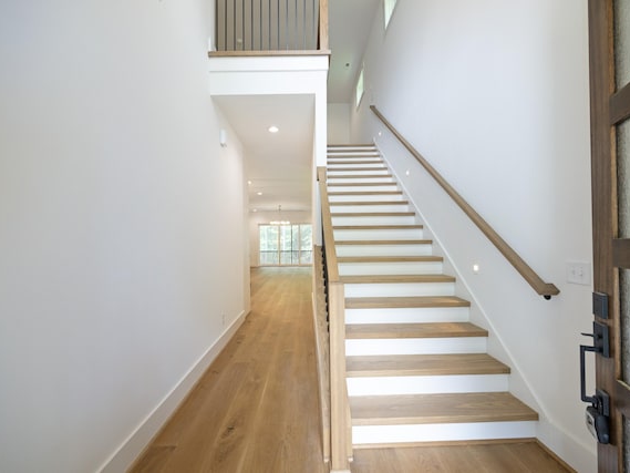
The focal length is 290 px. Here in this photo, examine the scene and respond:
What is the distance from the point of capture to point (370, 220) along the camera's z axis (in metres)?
3.63

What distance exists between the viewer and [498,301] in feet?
6.78

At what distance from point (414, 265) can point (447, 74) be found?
1907 mm

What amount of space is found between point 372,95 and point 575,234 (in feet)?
19.2

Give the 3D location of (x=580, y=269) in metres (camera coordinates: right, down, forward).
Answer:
(1.30, 0.16, 1.46)

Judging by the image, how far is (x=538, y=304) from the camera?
67.7 inches

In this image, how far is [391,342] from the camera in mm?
2172

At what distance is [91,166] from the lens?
4.25 feet

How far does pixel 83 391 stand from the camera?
1217 millimetres

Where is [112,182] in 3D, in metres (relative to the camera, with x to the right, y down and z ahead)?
(-1.02, -0.27, 1.45)

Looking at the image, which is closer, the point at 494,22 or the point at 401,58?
the point at 494,22

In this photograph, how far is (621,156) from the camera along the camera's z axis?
0.82 metres

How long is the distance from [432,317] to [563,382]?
0.92 meters

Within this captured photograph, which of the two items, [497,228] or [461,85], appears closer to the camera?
[497,228]

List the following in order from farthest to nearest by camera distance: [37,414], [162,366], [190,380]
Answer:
[190,380]
[162,366]
[37,414]

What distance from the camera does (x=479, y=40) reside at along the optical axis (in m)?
2.33

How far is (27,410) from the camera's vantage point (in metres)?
0.97

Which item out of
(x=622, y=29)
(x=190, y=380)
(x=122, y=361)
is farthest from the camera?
(x=190, y=380)

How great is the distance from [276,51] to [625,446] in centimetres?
357

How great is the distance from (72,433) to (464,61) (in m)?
3.55

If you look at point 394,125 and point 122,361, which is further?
point 394,125

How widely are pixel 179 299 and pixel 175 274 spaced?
0.21 meters

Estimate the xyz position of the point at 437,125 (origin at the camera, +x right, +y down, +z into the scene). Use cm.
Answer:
(130, -118, 314)
